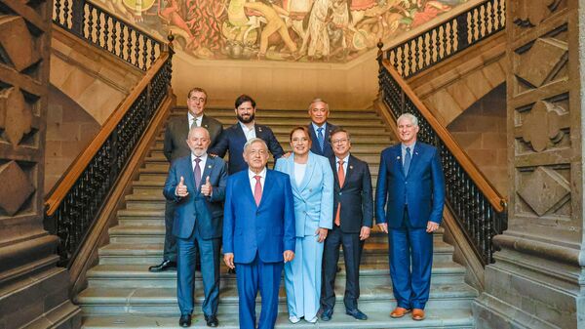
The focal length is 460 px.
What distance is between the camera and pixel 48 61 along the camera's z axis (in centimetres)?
303

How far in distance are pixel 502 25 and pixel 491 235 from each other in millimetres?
5198

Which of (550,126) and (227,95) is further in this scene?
(227,95)

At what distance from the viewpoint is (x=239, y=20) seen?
9.71m

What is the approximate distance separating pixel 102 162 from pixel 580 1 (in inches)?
165

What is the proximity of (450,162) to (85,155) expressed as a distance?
3553 mm

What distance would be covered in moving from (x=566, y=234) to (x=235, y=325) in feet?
7.51

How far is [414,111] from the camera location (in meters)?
5.89

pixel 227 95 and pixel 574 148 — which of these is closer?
pixel 574 148

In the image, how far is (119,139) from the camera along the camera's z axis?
203 inches

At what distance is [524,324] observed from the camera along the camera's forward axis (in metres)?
2.95

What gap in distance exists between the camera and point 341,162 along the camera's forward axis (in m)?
3.52

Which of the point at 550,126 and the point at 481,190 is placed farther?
the point at 481,190

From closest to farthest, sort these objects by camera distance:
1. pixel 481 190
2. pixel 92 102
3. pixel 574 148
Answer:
pixel 574 148, pixel 481 190, pixel 92 102

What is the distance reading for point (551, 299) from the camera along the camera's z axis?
276 centimetres

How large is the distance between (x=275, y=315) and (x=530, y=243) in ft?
5.76

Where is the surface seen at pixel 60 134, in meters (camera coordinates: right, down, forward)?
(-4.33, -0.57, 8.58)

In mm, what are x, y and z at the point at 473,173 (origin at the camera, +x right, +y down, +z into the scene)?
(1648, 80, 4180)

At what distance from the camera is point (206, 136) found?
3287 mm

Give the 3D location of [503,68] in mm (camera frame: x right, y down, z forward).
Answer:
(3498, -1584, 7602)

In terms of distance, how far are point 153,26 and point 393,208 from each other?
755 centimetres

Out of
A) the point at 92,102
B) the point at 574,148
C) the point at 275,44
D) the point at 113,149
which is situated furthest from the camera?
the point at 275,44

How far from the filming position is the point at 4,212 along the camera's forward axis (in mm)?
2639
